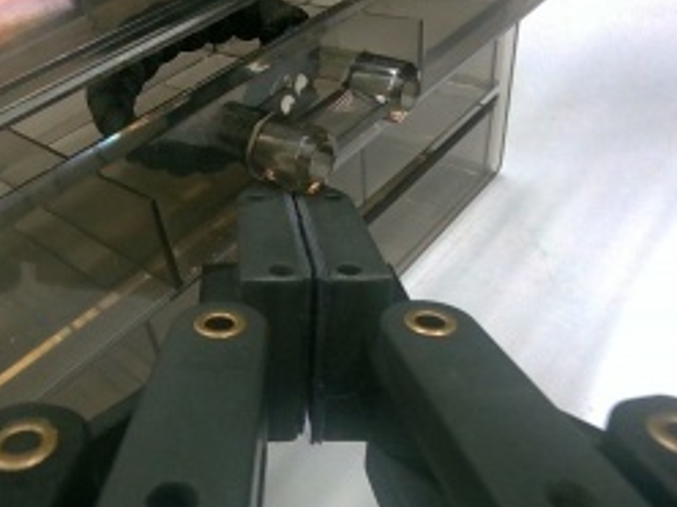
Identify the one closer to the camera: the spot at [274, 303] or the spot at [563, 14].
the spot at [274, 303]
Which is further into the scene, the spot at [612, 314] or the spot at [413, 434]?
the spot at [612, 314]
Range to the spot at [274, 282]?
7.7 cm
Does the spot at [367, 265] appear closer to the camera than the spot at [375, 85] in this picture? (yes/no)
yes
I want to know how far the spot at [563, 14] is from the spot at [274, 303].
33.6 cm
